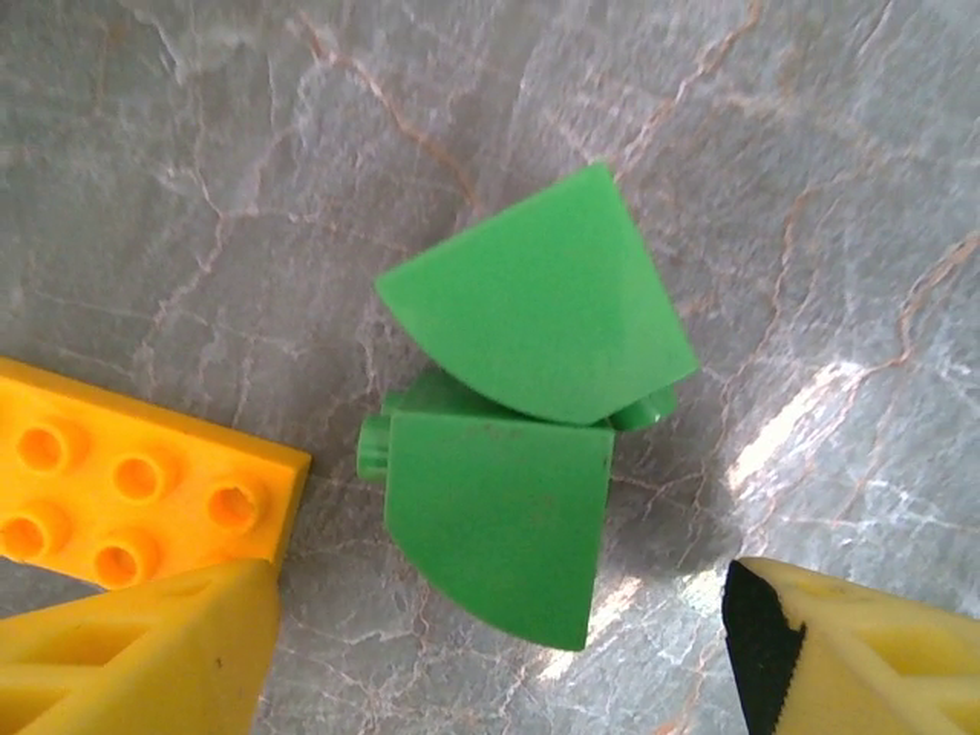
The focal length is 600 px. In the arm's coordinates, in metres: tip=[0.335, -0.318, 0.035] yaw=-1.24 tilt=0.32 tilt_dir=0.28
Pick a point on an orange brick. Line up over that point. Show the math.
Orange brick: pixel (127, 490)
Spot straight below the gripper: (490, 591)
Gap right in the picture ≈ -0.060 m
Gap up in the picture ≈ 0.015 m
Picture right, in the arm's axes = (cos(yaw), sin(yaw)) = (cos(-1.24), sin(-1.24)) = (0.325, -0.946)
Picture up, in the arm's axes = (-sin(yaw), cos(yaw)) = (0.946, 0.325)
Move = gap right × picture right + gap up × picture up = -0.060 × (0.325, -0.946) + 0.015 × (0.946, 0.325) = (-0.005, 0.062) m
Goal = tip + move = (0.335, -0.318) + (-0.005, 0.062) = (0.330, -0.256) m
Distance to move = √((-0.005)² + 0.062²) = 0.062 m
Lined up before moving (within 0.02 m)? 0.062 ≥ 0.02, so no
